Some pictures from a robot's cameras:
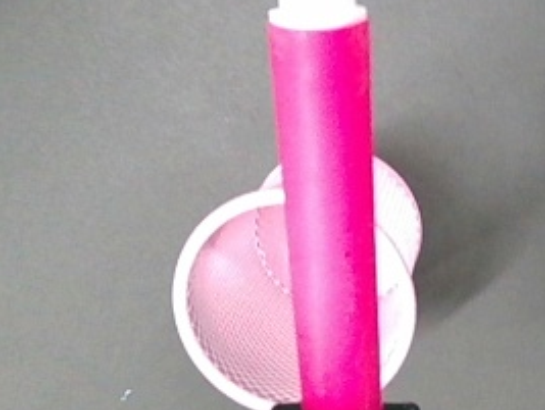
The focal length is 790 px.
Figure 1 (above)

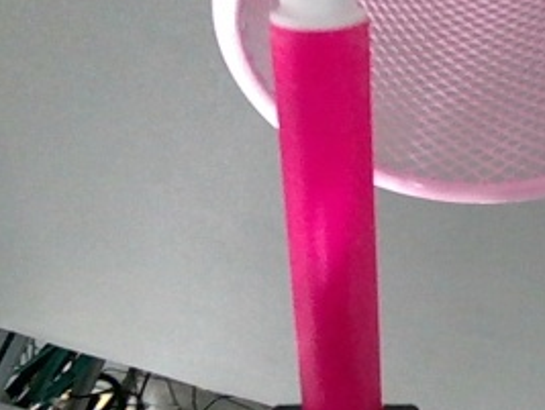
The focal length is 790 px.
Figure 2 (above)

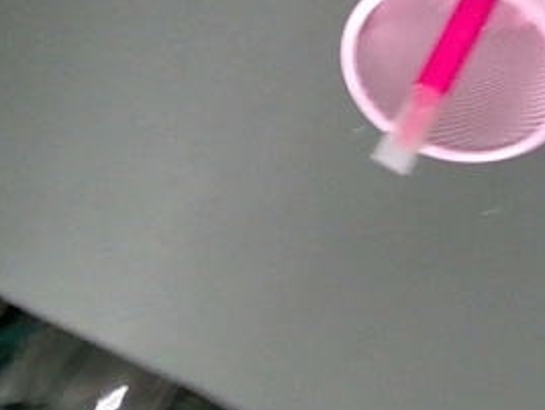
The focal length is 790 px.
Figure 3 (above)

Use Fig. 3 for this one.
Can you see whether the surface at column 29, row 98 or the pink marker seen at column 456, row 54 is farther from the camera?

The surface at column 29, row 98

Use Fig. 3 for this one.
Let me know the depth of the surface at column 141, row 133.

541 mm

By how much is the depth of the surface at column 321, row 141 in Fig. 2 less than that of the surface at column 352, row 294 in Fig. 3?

473 mm

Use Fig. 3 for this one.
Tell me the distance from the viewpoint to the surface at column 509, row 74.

341 mm

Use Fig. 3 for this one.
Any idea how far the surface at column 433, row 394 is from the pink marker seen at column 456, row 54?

409 mm

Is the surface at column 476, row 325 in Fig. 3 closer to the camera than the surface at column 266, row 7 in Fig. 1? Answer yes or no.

No

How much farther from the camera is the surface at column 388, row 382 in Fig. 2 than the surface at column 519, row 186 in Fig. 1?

205 mm

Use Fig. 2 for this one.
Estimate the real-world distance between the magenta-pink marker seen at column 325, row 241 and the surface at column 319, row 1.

37 mm

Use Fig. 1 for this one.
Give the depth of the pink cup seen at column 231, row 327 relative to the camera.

324 mm

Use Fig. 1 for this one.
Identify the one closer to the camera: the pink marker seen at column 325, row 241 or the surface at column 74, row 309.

The pink marker seen at column 325, row 241

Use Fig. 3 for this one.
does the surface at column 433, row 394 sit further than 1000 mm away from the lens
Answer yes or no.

No

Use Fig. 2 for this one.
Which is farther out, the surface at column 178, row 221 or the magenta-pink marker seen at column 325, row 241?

The surface at column 178, row 221

